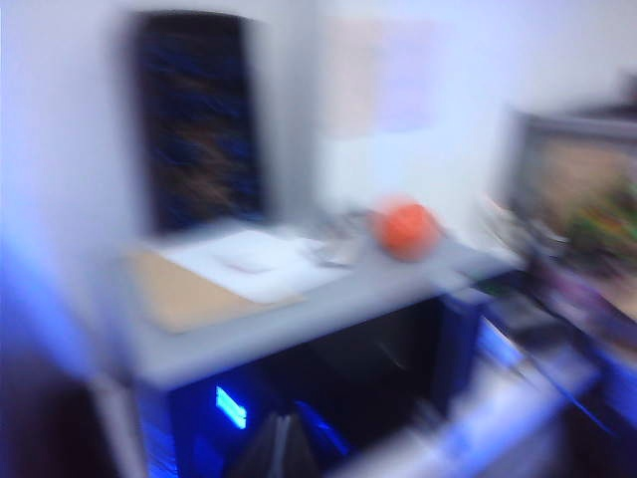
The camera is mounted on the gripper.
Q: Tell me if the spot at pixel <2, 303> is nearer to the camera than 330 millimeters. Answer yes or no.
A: No.
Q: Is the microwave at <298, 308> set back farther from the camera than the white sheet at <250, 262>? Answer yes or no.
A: No.
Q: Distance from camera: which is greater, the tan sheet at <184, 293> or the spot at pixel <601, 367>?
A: The spot at pixel <601, 367>.
